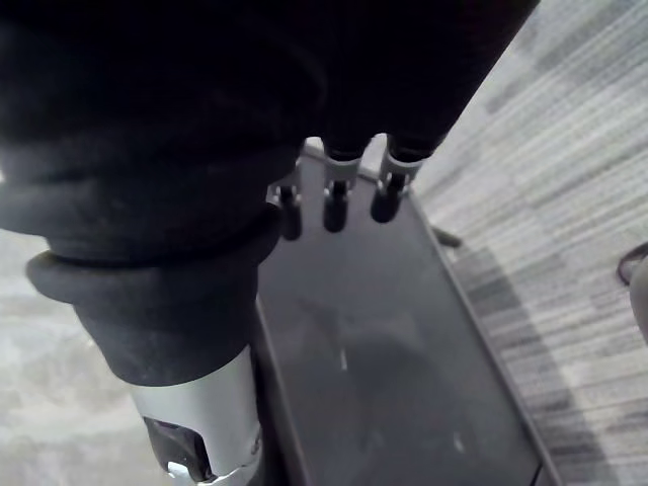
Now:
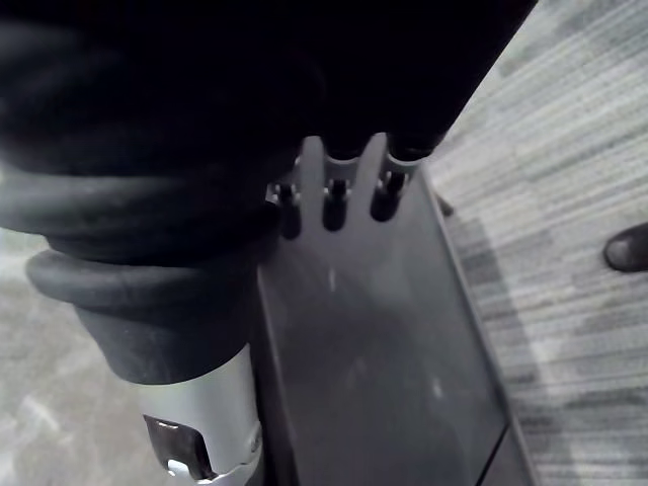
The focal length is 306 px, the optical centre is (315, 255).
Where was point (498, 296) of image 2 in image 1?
[519, 322]
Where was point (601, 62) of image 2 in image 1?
[585, 90]
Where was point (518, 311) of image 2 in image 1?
[542, 336]
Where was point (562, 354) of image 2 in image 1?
[593, 377]
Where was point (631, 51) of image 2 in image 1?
[612, 77]
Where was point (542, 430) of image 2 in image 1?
[585, 458]
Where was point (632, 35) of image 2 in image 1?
[611, 62]
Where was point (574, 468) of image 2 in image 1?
out of view
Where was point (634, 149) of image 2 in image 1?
[630, 169]
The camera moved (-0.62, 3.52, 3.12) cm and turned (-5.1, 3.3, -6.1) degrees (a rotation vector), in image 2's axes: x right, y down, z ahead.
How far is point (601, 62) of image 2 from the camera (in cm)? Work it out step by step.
In image 1: (585, 90)
Lens distortion: too large to triangulate
Estimated depth ≈ 48.2 cm
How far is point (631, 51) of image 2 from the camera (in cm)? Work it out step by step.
In image 1: (612, 77)
Lens distortion: too large to triangulate
Estimated depth ≈ 45.6 cm
